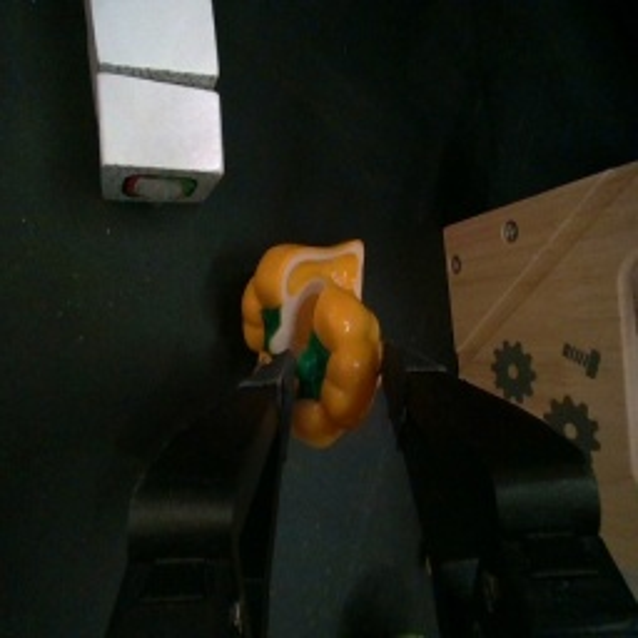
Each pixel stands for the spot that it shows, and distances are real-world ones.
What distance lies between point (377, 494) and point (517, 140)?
0.224m

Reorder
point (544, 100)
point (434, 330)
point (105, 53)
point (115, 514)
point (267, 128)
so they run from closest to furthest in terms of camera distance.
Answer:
1. point (105, 53)
2. point (115, 514)
3. point (267, 128)
4. point (434, 330)
5. point (544, 100)

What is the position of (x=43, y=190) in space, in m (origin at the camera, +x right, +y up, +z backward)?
(-0.098, 0.034, -0.137)

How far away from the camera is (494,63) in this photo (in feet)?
0.933

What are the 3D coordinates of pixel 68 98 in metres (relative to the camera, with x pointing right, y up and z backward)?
(-0.093, 0.062, -0.144)

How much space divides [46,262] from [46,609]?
0.288 feet

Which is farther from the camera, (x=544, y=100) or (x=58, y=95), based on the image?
(x=544, y=100)

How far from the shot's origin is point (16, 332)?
0.130 m

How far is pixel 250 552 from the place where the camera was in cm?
10.3

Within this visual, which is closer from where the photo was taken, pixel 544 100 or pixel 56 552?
pixel 56 552

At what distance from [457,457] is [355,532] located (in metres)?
0.121

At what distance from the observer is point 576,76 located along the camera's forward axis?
1.137ft

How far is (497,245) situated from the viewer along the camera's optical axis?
209mm

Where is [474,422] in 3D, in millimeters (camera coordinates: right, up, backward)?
(35, -17, -88)

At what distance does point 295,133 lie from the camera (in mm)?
193

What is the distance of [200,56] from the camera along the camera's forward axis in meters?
0.127

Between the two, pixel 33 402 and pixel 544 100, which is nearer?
pixel 33 402

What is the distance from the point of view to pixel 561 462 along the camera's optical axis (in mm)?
74

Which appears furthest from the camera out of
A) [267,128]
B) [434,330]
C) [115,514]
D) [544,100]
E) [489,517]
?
[544,100]

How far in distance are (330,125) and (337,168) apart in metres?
0.017

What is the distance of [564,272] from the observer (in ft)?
0.594

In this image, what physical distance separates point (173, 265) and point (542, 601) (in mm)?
144

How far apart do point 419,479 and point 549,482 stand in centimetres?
4.7
